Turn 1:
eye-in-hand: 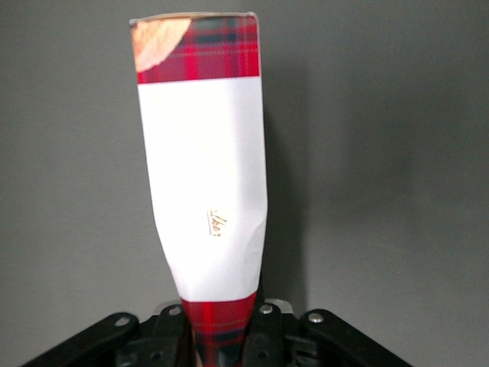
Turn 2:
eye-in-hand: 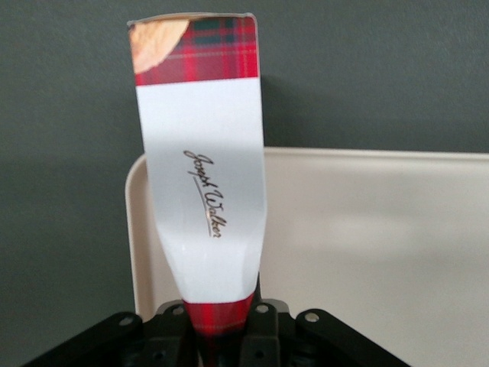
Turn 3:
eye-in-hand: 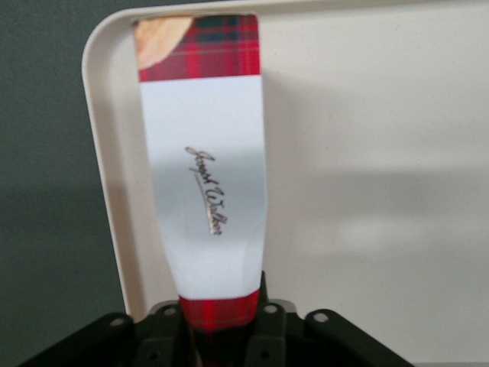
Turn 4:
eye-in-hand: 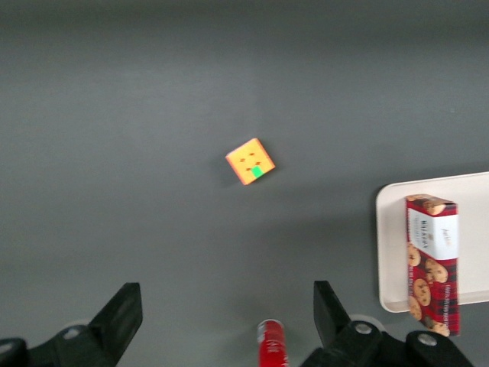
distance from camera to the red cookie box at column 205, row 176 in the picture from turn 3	0.09 metres
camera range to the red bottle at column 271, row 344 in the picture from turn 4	0.51 metres
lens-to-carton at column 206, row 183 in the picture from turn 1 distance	0.10 metres
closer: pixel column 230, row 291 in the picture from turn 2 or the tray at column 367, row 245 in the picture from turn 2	pixel column 230, row 291 in the picture from turn 2
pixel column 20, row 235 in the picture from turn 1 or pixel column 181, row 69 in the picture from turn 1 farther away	pixel column 20, row 235 in the picture from turn 1
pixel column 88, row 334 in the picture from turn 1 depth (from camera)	0.10 metres
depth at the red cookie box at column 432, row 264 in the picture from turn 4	0.50 metres
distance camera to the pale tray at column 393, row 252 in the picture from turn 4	0.57 metres
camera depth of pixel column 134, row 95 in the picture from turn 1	0.20 metres
